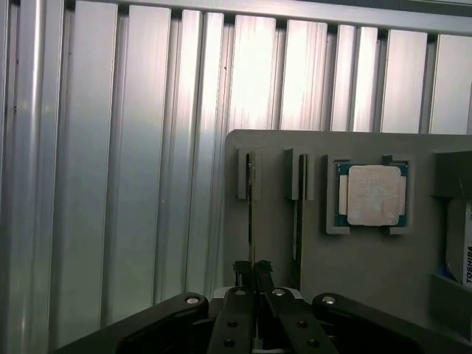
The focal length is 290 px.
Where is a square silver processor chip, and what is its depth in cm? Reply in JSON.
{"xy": [376, 187], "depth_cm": 20.7}
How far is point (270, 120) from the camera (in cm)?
22.2
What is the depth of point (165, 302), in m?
0.098
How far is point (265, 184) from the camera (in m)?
0.217
